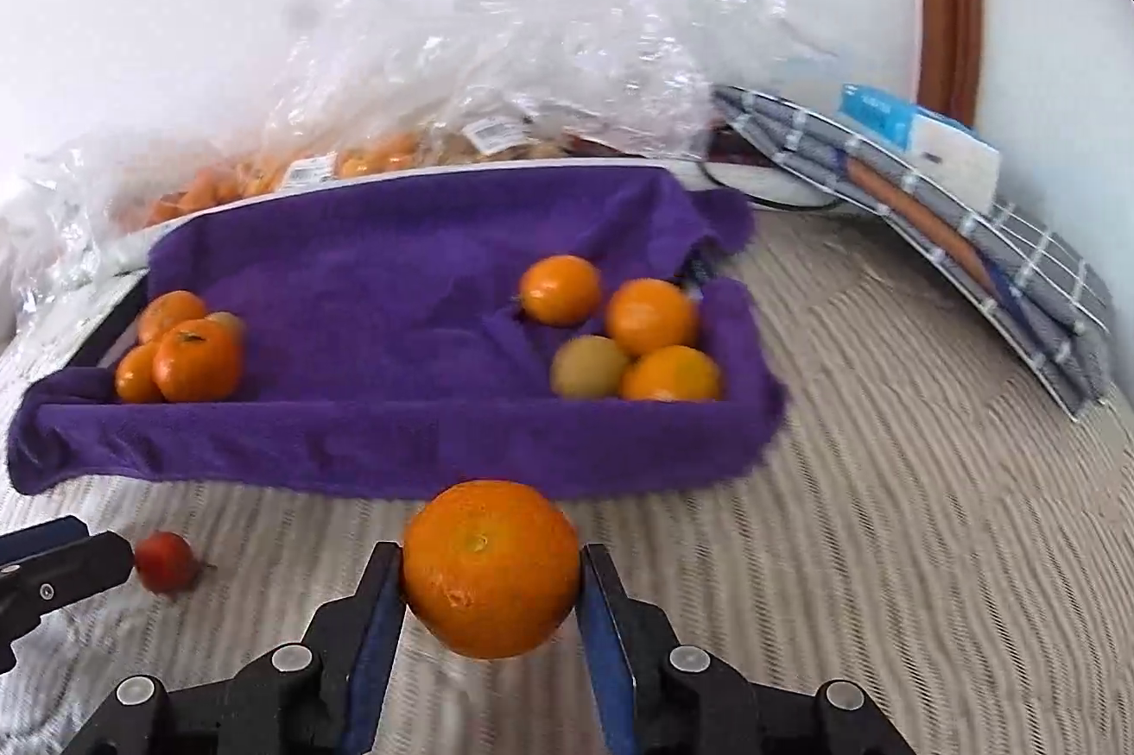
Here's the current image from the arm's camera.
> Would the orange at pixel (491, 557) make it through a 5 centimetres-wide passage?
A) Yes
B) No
A
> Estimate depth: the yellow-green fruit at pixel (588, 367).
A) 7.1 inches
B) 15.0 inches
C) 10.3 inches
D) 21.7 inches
A
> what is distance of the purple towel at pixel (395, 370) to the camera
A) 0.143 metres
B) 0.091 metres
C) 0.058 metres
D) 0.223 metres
D
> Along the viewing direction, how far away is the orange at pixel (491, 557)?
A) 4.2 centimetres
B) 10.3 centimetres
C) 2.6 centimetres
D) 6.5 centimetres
B
